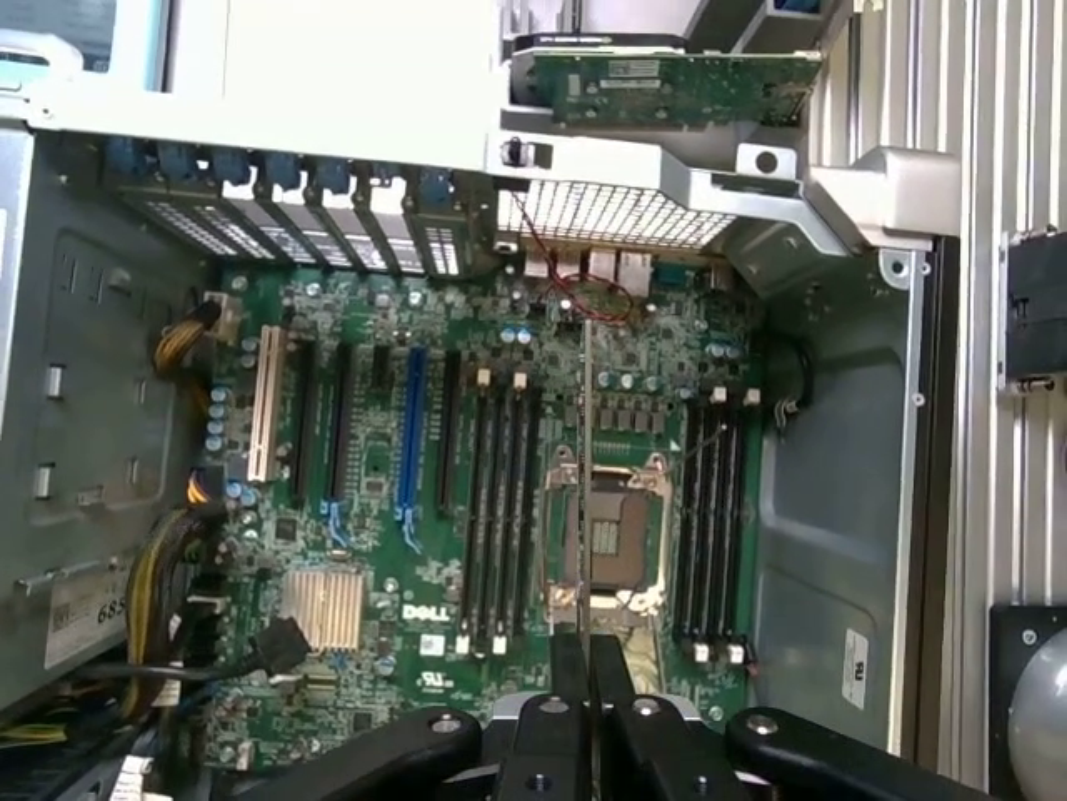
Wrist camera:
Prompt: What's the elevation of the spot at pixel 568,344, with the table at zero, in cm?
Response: 1.6

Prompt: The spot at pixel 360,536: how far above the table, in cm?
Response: 1.8

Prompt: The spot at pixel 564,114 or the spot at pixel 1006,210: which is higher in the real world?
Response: spot at pixel 564,114

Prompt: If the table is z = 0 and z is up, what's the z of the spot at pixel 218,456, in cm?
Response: 1.9

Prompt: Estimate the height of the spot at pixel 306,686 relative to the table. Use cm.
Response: 1.9

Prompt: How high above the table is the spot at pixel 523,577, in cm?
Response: 2.0

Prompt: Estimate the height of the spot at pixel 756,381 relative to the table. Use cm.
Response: 1.7

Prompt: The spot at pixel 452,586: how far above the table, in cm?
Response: 1.8

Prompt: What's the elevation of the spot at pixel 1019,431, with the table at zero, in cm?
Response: 0.0

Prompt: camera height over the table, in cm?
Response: 40.4

